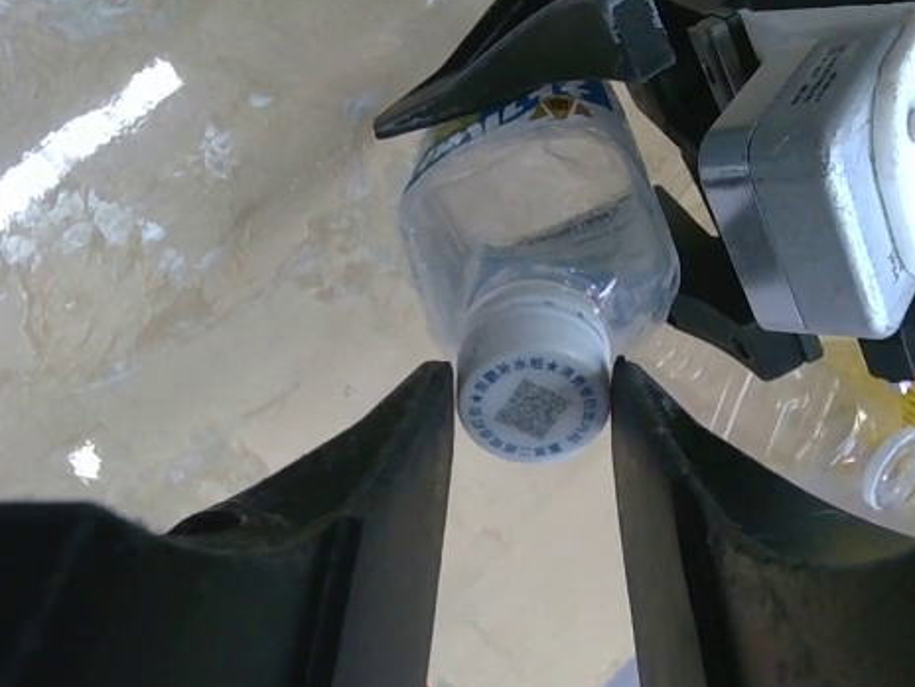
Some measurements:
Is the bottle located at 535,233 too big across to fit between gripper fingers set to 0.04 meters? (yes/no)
yes
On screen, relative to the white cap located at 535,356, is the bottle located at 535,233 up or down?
up
